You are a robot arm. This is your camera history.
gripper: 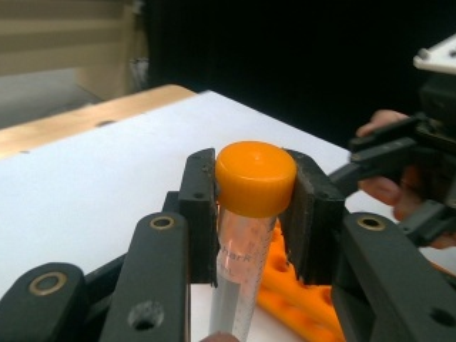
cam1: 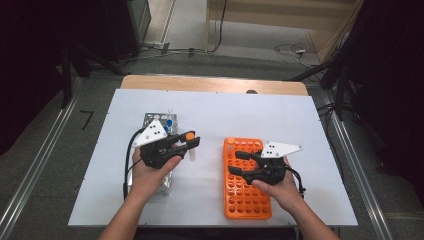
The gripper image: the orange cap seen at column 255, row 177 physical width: 2 cm
